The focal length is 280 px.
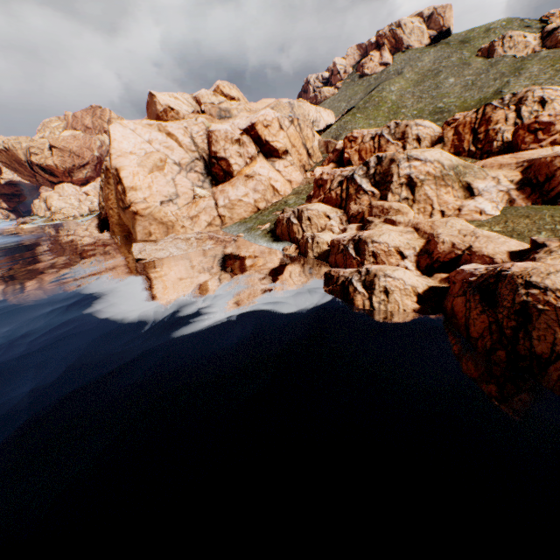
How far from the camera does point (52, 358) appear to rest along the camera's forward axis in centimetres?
1559

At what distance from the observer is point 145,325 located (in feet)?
60.2

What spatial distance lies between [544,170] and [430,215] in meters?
9.14

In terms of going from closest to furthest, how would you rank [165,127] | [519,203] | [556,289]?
[556,289] < [519,203] < [165,127]

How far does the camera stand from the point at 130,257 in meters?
35.8

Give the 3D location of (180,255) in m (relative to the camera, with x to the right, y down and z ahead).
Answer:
(-12.21, -2.96, 34.44)

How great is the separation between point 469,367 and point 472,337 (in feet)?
5.97

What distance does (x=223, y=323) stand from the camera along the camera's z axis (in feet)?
57.8

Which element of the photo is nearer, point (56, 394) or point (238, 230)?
point (56, 394)

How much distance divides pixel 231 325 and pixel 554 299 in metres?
15.1

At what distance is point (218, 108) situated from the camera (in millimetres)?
62750

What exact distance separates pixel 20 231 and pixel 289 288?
85504mm

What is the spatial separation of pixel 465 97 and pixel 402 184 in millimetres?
62986

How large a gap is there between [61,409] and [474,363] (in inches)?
704

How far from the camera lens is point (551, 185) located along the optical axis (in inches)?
907

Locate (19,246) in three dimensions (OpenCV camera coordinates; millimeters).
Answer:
(-47385, -6132, 50969)

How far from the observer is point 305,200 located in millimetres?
43219

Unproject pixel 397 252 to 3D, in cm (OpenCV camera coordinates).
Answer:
(897, -210, 2134)

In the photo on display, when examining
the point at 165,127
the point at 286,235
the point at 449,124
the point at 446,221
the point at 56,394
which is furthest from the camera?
the point at 165,127

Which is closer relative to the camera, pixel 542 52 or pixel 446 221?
pixel 446 221

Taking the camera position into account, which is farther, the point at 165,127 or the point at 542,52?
the point at 542,52

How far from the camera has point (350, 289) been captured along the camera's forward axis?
735 inches

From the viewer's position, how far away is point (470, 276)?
1477 cm
